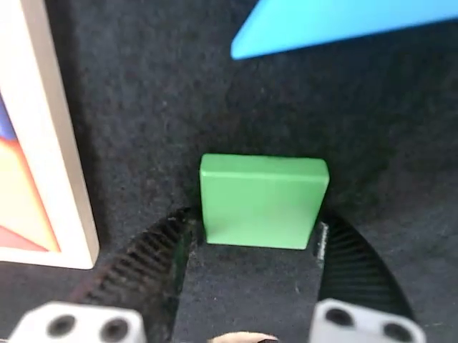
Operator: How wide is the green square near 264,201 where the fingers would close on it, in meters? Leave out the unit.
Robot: 0.041
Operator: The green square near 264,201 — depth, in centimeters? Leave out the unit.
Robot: 10.9
